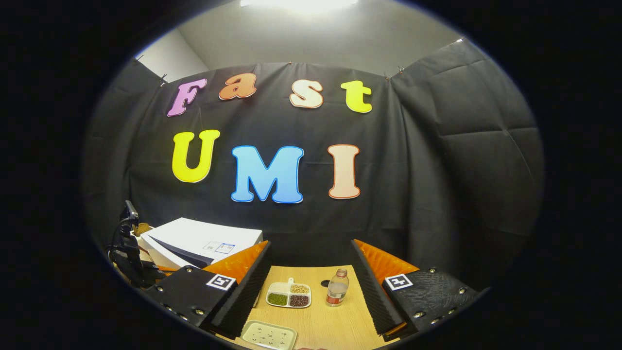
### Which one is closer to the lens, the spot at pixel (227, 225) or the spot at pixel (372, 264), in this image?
the spot at pixel (372, 264)

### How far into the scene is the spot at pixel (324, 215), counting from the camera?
71.4 cm

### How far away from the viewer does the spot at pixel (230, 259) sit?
9.4 cm

